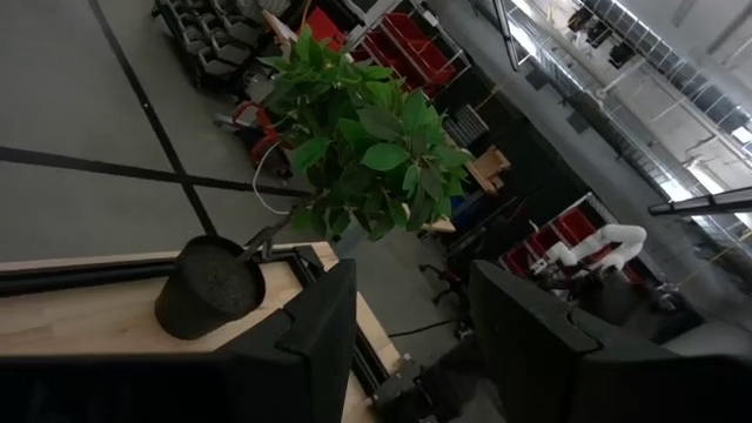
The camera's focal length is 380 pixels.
**In the image, is the plant down or up with respect to the black pot at (213,293)?**
up

**Toward which side of the frame must the black pot at (213,293) be moved to get to the plant? Say left or right.**
right

**Is the black pot at (213,293) wider than what fits between fingers that open to 16 cm?**
No.

